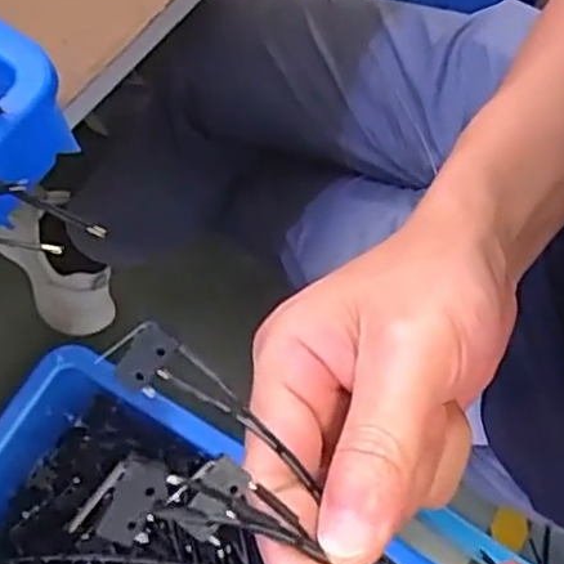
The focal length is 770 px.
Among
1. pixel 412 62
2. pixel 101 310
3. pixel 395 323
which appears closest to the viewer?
pixel 395 323

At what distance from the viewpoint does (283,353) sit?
0.246 meters

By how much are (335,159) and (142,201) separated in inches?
10.34

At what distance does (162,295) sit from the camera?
42.17 inches

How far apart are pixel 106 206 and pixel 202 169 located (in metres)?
0.120

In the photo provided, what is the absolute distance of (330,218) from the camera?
60.3 cm

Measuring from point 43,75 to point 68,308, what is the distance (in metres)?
0.735

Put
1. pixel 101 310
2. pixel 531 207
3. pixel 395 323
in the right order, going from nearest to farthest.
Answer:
pixel 395 323
pixel 531 207
pixel 101 310

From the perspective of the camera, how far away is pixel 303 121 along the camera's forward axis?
0.656 m

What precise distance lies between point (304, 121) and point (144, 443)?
0.290 metres

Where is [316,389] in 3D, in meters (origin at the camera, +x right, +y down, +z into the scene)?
(0.011, 0.032, 0.243)

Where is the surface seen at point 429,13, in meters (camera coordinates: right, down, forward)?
(0.117, -0.214, 0.580)

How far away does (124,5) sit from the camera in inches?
17.93

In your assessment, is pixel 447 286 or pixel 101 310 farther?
pixel 101 310

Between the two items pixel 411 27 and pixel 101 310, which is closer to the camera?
pixel 411 27

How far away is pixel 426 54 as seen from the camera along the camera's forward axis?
568 millimetres

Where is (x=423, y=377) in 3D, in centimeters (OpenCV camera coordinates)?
(4.2, 2.7, 23.0)

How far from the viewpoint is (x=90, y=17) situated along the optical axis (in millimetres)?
466

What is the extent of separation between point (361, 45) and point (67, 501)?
1.265ft

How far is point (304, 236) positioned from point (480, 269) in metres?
0.370

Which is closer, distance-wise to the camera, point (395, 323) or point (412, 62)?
point (395, 323)

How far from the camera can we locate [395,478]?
0.735 ft

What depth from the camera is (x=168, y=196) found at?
83.3 cm
